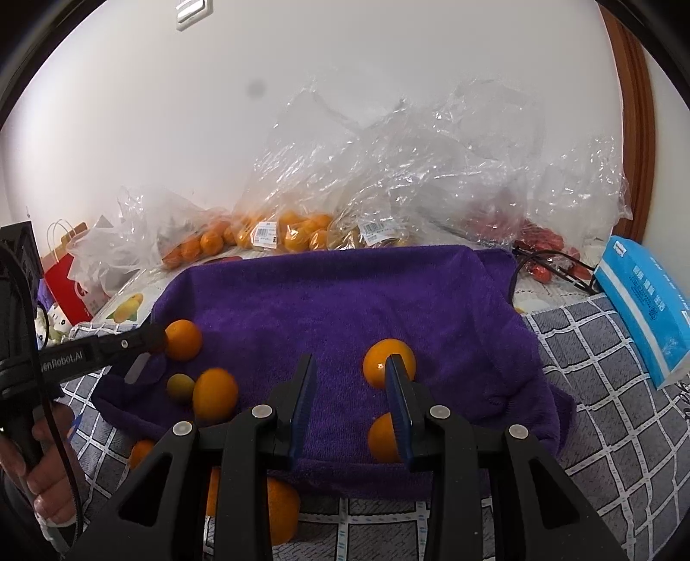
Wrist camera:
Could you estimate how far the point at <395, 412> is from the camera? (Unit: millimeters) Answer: 84 mm
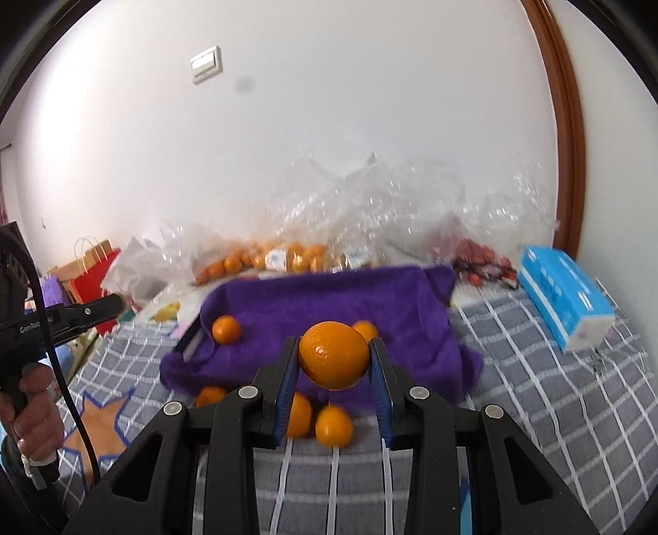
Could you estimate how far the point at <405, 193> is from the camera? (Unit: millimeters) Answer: 297 mm
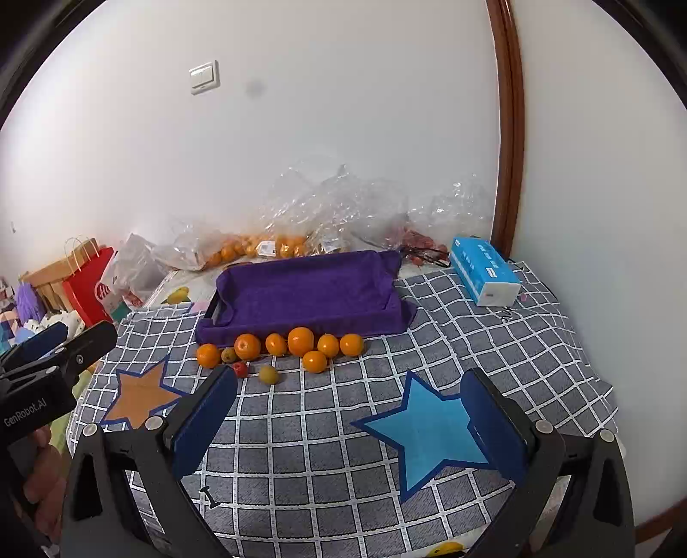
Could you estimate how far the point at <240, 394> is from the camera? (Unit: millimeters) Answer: 325 mm
